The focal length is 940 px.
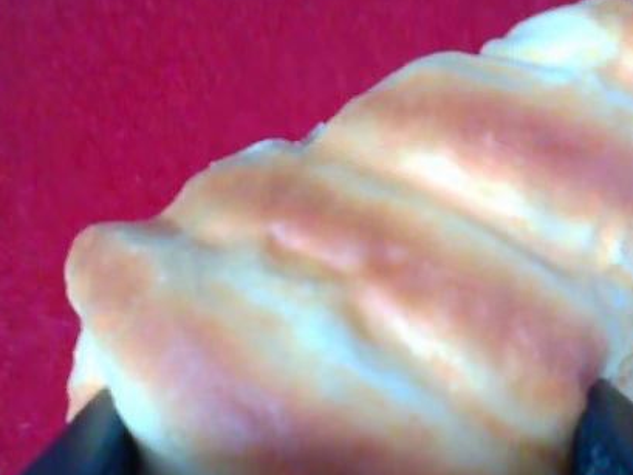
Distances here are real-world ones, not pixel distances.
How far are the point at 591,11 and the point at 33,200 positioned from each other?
12.3 centimetres

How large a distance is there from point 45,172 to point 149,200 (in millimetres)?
22

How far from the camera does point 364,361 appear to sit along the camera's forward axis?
0.306ft

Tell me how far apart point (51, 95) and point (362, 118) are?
0.337 ft

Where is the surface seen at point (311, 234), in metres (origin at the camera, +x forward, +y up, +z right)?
(0.100, 0.000, 0.000)

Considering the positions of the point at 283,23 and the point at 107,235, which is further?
the point at 283,23

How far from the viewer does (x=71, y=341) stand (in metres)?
0.203

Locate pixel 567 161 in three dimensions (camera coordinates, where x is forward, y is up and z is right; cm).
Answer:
(10.7, 0.9, 2.8)

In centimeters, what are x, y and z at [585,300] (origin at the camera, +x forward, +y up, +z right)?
(10.3, -0.7, 2.9)

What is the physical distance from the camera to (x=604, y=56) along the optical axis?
0.118m

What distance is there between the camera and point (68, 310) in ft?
0.662

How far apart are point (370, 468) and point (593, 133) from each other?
1.88 inches

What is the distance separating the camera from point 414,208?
10.2 centimetres

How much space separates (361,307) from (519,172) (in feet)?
0.080

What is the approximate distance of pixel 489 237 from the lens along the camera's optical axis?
0.102 meters

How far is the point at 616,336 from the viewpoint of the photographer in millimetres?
105

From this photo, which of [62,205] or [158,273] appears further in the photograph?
[62,205]

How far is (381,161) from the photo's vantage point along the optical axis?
0.107 metres

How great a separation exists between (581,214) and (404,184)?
0.065ft

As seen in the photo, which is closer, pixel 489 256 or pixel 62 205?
pixel 489 256

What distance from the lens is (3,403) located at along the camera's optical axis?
0.674ft
